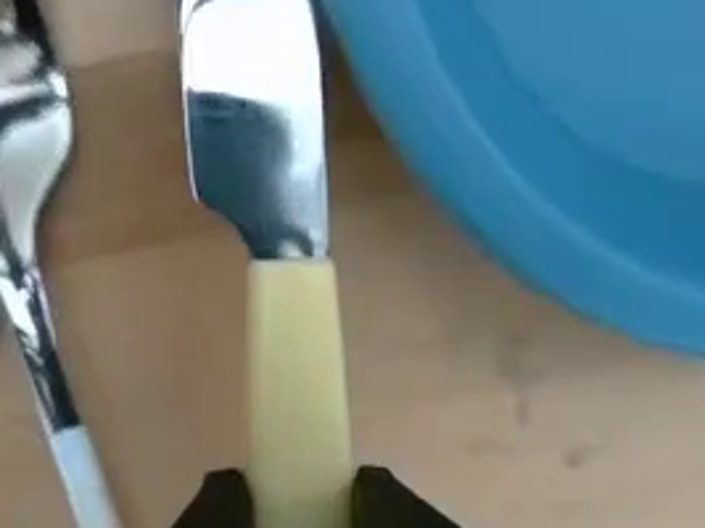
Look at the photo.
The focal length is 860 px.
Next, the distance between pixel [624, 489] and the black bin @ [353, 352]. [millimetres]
I can't spot any black bin.
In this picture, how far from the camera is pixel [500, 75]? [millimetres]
120 millimeters.
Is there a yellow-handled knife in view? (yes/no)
Yes.
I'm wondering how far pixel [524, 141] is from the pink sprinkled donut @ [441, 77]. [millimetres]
The camera can't see the pink sprinkled donut from here.
